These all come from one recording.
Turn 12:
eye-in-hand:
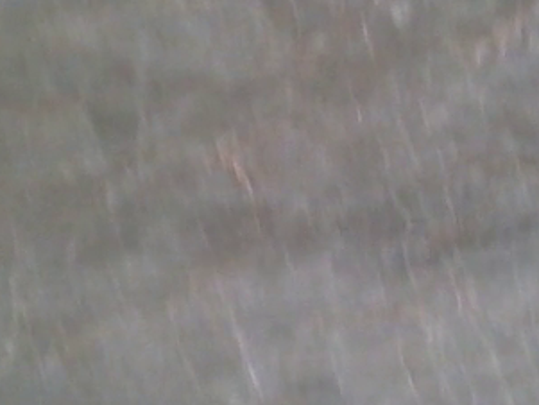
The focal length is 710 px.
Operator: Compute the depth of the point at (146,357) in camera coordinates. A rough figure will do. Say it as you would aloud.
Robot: twenty-three centimetres
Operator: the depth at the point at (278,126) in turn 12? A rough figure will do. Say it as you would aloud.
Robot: twenty-six centimetres
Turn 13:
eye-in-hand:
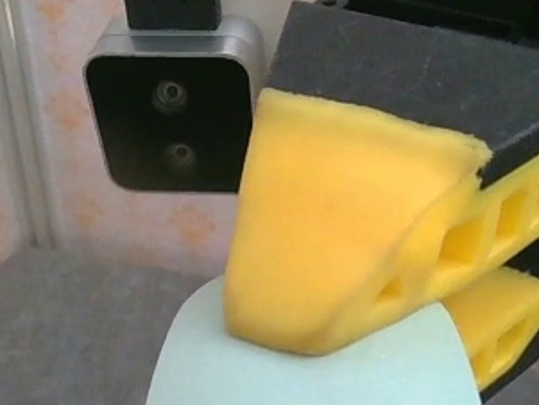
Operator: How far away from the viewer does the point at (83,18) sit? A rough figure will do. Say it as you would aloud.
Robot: seventy-five centimetres
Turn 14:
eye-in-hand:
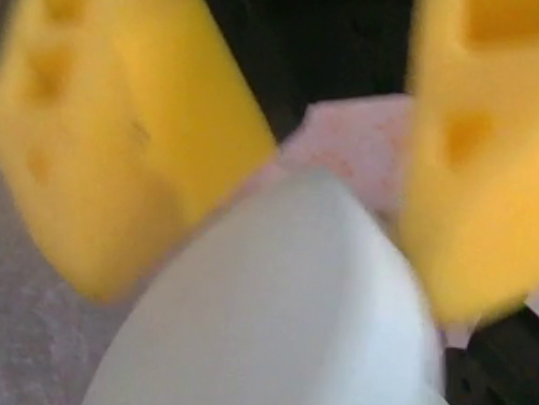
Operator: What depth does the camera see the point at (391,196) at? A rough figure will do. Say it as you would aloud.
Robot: seventy-nine centimetres
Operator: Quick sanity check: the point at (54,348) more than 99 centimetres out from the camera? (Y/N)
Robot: N
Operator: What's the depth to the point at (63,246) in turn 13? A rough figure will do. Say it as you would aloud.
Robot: eighty-nine centimetres
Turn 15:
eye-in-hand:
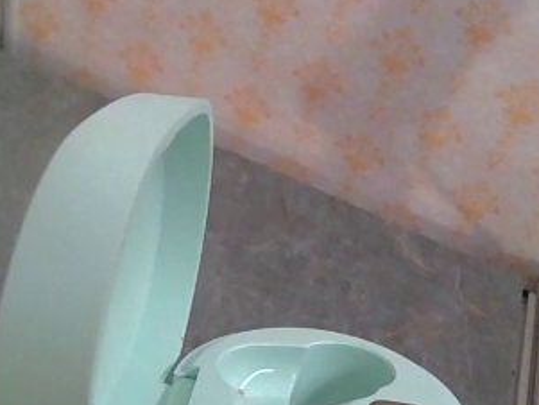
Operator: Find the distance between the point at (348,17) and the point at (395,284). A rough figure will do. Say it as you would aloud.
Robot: twenty-eight centimetres
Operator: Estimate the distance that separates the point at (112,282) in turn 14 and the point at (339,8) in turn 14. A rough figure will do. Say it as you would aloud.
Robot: eight centimetres
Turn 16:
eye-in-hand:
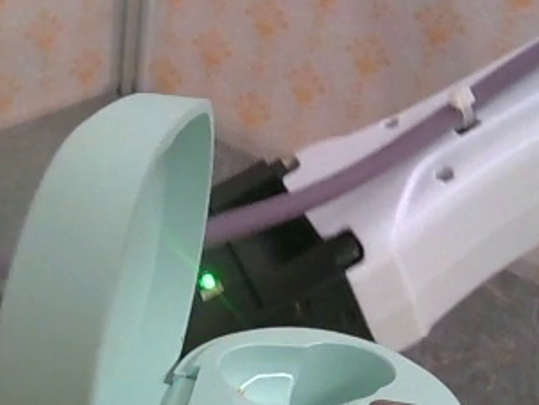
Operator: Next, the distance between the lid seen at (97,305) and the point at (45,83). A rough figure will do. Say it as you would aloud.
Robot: ninety-one centimetres
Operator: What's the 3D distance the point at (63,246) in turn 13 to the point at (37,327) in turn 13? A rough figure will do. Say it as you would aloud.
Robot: twenty centimetres
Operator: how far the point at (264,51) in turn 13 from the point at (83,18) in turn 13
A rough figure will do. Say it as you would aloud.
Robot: sixty-two centimetres
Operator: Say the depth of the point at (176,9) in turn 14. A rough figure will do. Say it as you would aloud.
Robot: twelve centimetres
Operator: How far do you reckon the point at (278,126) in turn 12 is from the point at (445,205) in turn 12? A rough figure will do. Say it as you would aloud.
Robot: seven centimetres
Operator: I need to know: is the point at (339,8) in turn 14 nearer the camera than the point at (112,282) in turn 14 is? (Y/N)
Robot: N
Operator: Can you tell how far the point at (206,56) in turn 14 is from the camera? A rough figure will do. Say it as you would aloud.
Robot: thirteen centimetres
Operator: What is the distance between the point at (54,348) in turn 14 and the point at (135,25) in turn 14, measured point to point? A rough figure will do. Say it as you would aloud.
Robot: forty-nine centimetres
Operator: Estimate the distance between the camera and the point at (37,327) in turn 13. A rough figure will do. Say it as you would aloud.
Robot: seventy centimetres
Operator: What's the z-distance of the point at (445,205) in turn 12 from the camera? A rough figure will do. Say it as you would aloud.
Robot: twenty-four centimetres
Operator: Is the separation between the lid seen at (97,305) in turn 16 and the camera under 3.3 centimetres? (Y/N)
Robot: N
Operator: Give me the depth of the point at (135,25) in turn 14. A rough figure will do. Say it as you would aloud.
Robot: eleven centimetres
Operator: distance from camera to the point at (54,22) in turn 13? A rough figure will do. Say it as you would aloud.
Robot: seventy-seven centimetres
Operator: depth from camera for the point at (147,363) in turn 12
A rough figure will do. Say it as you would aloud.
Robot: twenty-three centimetres
